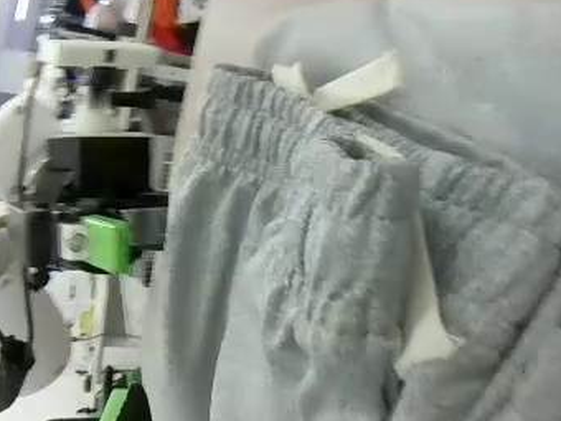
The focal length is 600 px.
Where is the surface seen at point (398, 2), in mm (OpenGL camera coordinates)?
(49, 89, -242)

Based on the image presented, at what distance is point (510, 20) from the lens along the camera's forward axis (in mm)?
180

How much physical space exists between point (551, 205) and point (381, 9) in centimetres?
15.6

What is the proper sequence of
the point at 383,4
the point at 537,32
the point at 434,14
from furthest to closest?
the point at 383,4 → the point at 434,14 → the point at 537,32

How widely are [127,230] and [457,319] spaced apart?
0.662 ft

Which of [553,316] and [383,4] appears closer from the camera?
[553,316]

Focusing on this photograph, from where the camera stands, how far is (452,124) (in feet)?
0.67

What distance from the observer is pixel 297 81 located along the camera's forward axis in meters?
0.24

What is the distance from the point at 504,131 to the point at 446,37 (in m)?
0.05

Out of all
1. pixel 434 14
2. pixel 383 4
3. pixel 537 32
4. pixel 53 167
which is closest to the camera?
pixel 537 32

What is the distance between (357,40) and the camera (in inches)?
9.84

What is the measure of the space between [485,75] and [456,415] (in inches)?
4.89

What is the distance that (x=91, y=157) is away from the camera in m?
0.34

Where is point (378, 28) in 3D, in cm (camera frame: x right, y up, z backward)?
(4.1, 7.7, -24.2)

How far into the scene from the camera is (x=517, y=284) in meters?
0.12

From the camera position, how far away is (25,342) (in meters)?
0.42

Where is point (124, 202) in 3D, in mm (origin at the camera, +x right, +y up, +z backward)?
(-89, 5, -335)

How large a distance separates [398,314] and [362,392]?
19mm

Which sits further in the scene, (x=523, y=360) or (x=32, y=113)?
(x=32, y=113)

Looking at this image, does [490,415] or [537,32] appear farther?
[537,32]

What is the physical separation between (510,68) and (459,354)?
109mm

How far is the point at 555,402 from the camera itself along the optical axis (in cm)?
10.4

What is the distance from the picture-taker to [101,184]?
33.9 cm
